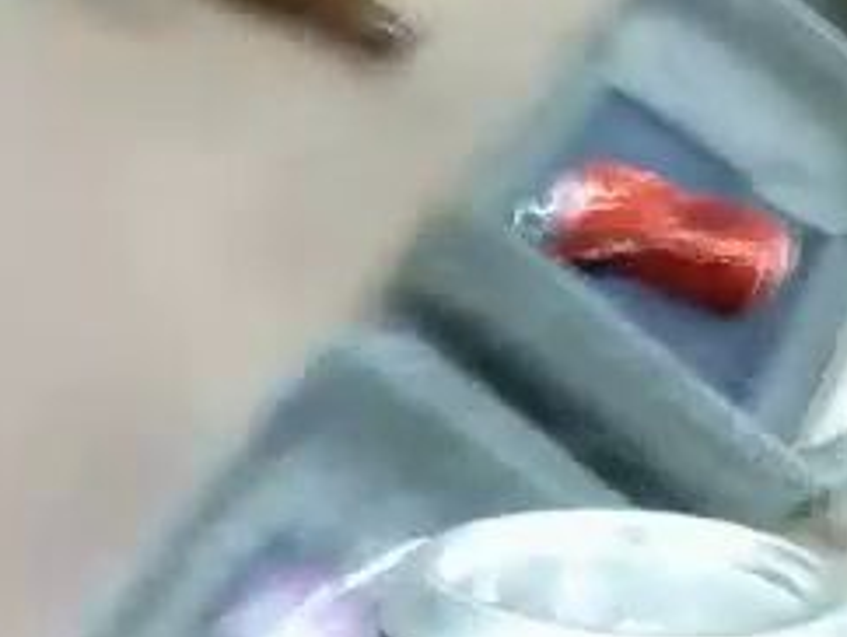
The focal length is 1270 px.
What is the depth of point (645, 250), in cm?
63.6
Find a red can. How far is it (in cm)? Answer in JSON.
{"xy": [712, 250], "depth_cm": 63.5}
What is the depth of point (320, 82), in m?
0.660
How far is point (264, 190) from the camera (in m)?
0.610
